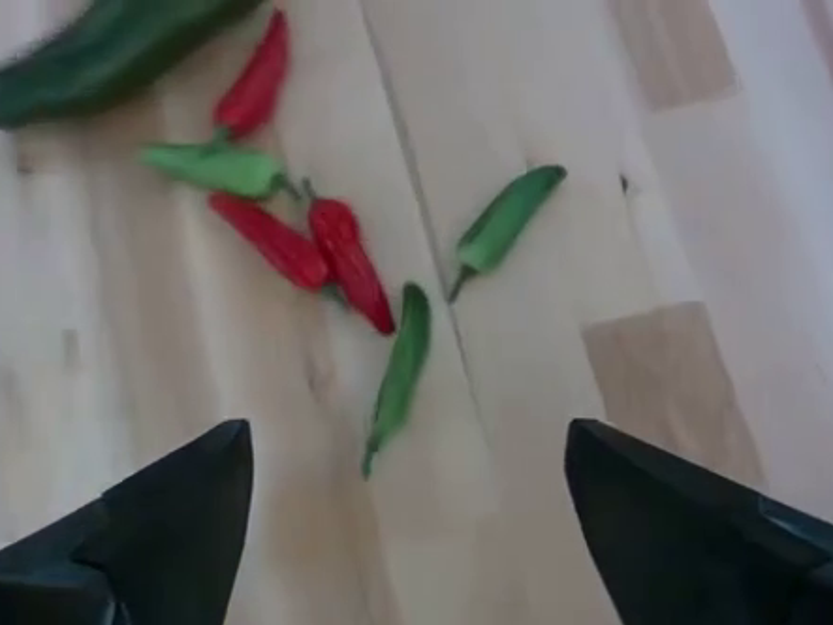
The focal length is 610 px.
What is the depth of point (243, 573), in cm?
21.0
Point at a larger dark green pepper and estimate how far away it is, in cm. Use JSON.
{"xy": [128, 38], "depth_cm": 21.9}
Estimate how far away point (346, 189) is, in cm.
23.3
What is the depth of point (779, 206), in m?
0.225
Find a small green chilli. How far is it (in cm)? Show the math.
Location: (487, 241)
Edge pixels: (451, 286), (550, 165)
Apparent span = √((550 − 451)² + (286 − 165)²) = 156 px
Actual span ≈ 5.7 cm
Depth = focal length × actual span ÷ apparent span = 610 × 5.7 ÷ 156 = 22.3 cm
